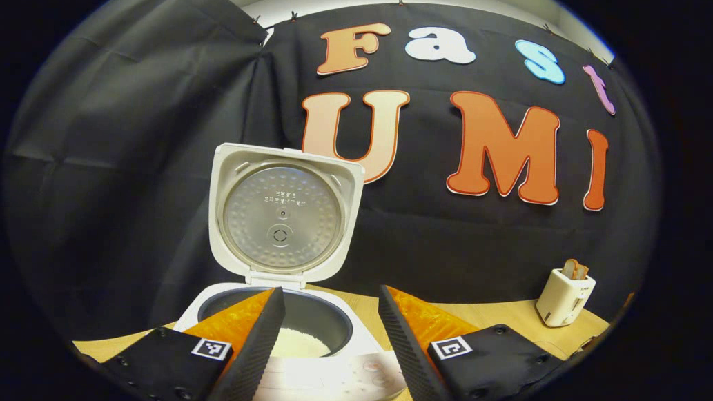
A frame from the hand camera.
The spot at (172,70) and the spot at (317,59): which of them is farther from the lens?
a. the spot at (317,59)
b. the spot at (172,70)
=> a
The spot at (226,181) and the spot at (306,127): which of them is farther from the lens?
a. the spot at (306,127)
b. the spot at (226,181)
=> a
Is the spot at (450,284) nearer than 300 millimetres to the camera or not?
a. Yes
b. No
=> b
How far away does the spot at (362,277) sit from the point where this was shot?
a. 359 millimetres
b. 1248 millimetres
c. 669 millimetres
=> c
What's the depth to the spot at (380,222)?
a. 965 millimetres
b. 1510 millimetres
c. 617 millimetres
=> c
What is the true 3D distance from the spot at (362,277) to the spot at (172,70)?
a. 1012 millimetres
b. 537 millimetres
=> a
